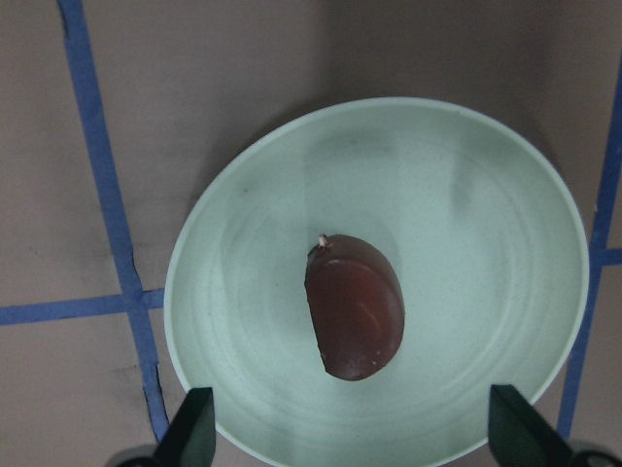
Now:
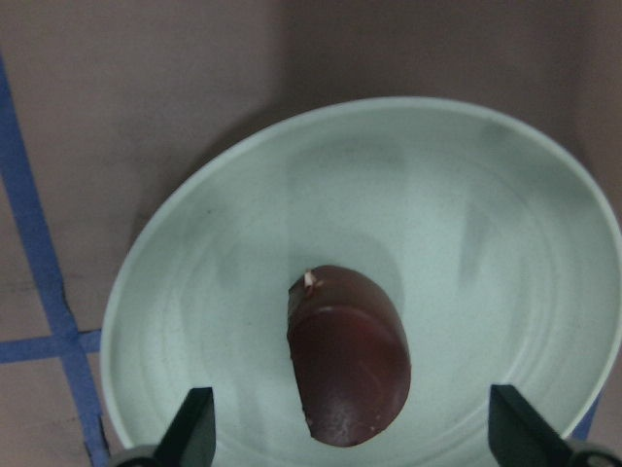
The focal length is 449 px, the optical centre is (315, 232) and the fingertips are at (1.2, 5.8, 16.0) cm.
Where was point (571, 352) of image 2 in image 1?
[548, 312]
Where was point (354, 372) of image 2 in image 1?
[357, 312]
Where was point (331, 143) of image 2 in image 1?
[339, 136]
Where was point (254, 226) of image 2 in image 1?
[280, 203]
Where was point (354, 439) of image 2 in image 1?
[359, 372]
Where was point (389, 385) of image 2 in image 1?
[386, 324]
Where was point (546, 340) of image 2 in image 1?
[527, 302]
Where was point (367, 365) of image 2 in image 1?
[367, 306]
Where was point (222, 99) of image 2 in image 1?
[255, 105]
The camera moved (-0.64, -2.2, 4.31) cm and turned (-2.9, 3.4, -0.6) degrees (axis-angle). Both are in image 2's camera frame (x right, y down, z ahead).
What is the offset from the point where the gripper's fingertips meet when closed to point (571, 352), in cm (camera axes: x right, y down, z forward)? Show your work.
Same point in image 1: (548, 312)
Lens distortion: small
With the camera's turn undone = (548, 312) rotated by (2.9, -3.4, 0.6) degrees = (513, 289)
Shift in y = 289 - 352 = -63 px
Pixels from centre = 289 - 232 = 57 px
Depth = (focal length × move down - pixels from centre × move ahead) / shift = (449 × (-2.2) - 57 × 4.31) / (-63) = (-987.8 - 245.67) / (-63) = -1233.47 / (-63) = 19.6 cm
Right of the camera = (x - centre x) × depth / focal length = (571 - 315) × 19.6 / 449 = 11.2 cm
Down from the camera = (y - centre y) × depth / focal length = (352 - 232) × 19.6 / 449 = 5.2 cm
From the fingertips = (right, down, depth) - fingertips = (11.2, 5.2, 19.6) - (1.2, 5.8, 16.0) = (10.0, -0.6, 3.6) cm
Between the fingers? no
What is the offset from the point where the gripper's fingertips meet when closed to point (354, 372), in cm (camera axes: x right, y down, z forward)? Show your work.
Same point in image 1: (357, 312)
Lens distortion: small
With the camera's turn undone = (357, 312) rotated by (2.9, -3.4, 0.6) degrees = (329, 289)
Shift in y = 289 - 372 = -83 px
Pixels from centre = 289 - 232 = 57 px
Depth = (focal length × move down - pixels from centre × move ahead) / shift = (449 × (-2.2) - 57 × 4.31) / (-83) = (-987.8 - 245.67) / (-83) = -1233.47 / (-83) = 14.9 cm
Right of the camera = (x - centre x) × depth / focal length = (354 - 315) × 14.9 / 449 = 1.3 cm
Down from the camera = (y - centre y) × depth / focal length = (372 - 232) × 14.9 / 449 = 4.6 cm
From the fingertips = (right, down, depth) - fingertips = (1.3, 4.6, 14.9) - (1.2, 5.8, 16.0) = (0.1, -1.2, -1.1) cm
Between the fingers? maybe
